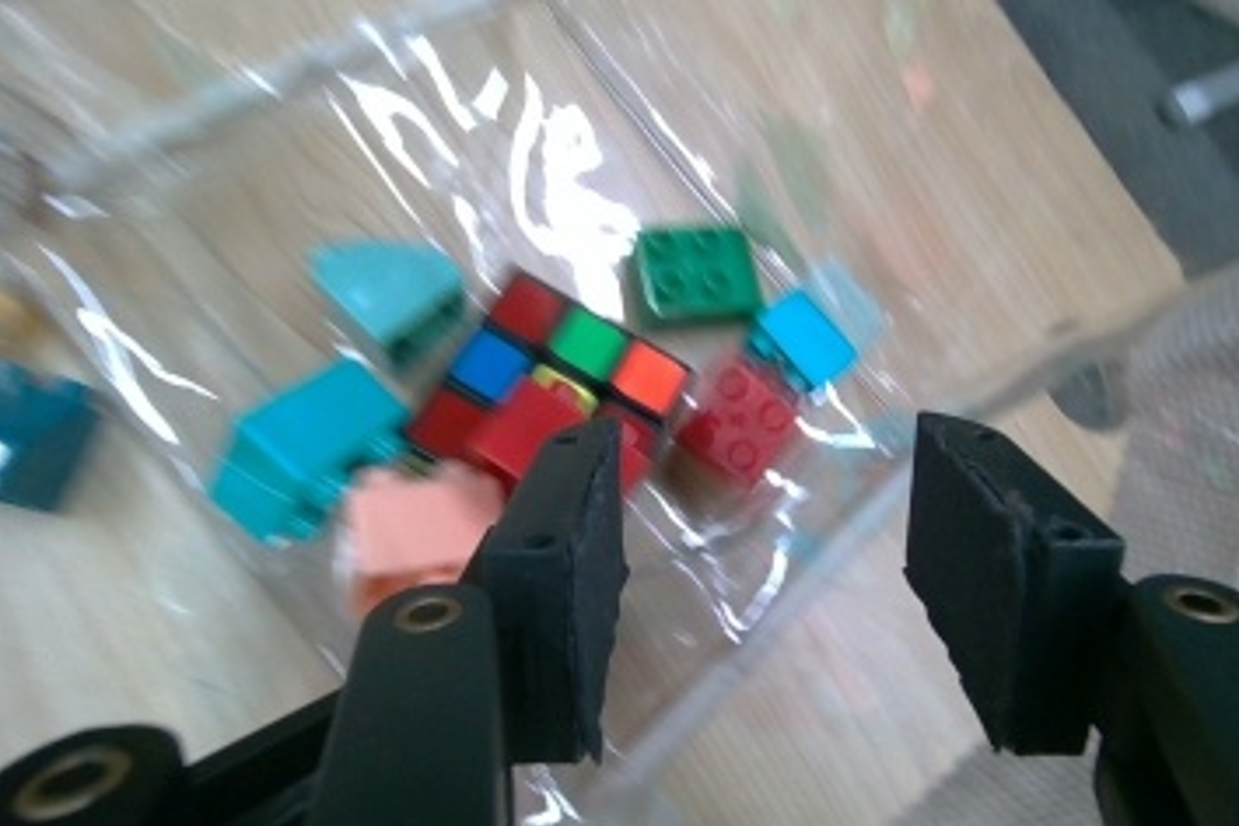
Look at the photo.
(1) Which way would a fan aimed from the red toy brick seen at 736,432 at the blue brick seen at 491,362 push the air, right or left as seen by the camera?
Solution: left
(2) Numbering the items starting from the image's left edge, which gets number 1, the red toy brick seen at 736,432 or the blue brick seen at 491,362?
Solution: the blue brick
